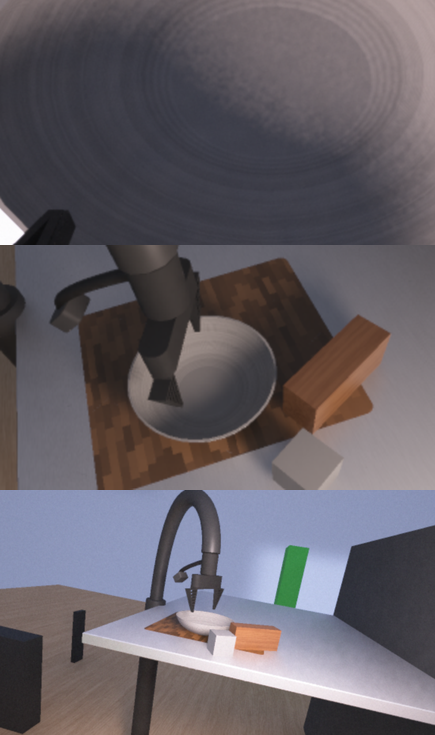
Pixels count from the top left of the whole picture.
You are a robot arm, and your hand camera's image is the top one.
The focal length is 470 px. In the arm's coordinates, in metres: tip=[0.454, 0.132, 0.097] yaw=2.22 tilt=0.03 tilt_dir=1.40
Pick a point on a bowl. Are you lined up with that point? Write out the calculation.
Bowl: at (272, 88)
Spot straight below the gripper: (259, 71)
Error right in the image ≈ 0.006 m
Error up in the image ≈ -0.009 m
Image right, in the arm's axes = (cos(yaw), sin(yaw)) = (cos(2.22), sin(2.22)) = (-0.605, 0.797)
Image up, in the arm's axes = (-sin(yaw), cos(yaw)) = (-0.797, -0.605)
Move = error right · image right + error up · image up = 0.006 · (-0.605, 0.797) + (-0.009) · (-0.797, -0.605) = (0.004, 0.010) m
Goal = tip + move = (0.454, 0.132) + (0.004, 0.010) = (0.458, 0.142) m
Distance to move = √(0.004² + 0.010²) = 0.011 m
Lined up (within 0.02 m)? 0.011 < 0.02, so yes
